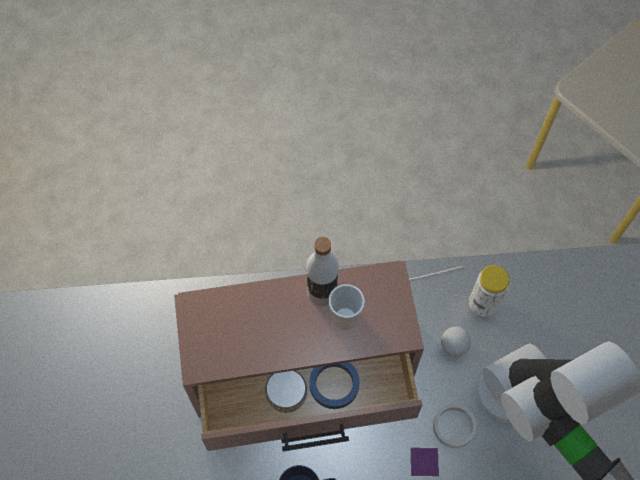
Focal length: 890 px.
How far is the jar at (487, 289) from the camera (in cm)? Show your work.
Real size ≈ 6.4 cm
Edge pixels: (475, 284), (502, 297)
Size in the image = √((502 - 475)² + (297 - 284)²) = 30 px
Distance = focal length × real size / size in the image = 890 × 6.4 / 30 = 189.9 cm
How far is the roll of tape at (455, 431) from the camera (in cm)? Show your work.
Real size ≈ 9.4 cm
Edge pixels: (455, 404), (455, 447)
Size in the image = 447 - 404 = 43 px
Distance = focal length × real size / size in the image = 890 × 9.4 / 43 = 194.6 cm
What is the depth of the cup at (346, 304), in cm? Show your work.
Real size ≈ 9.1 cm
Edge pixels: (346, 284), (346, 329)
Size in the image = 329 - 284 = 45 px
Distance = focal length × real size / size in the image = 890 × 9.1 / 45 = 180.0 cm
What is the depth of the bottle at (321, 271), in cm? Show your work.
Real size ≈ 5.6 cm
Edge pixels: (307, 271), (337, 271)
Size in the image = 337 - 307 = 30 px
Distance = focal length × real size / size in the image = 890 × 5.6 / 30 = 166.1 cm
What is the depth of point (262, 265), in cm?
294.3
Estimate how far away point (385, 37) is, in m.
3.342
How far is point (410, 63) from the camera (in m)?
3.291
